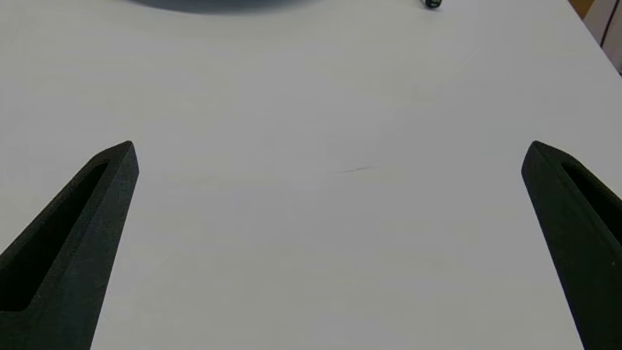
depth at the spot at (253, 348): 182 millimeters
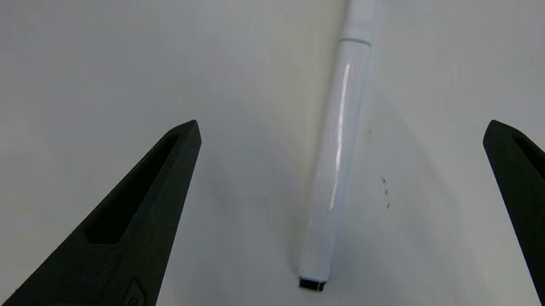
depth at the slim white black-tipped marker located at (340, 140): 193 millimeters
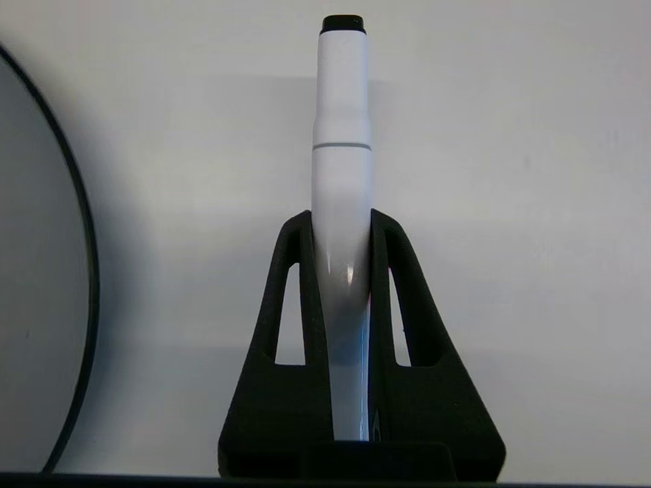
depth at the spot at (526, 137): 183 millimeters
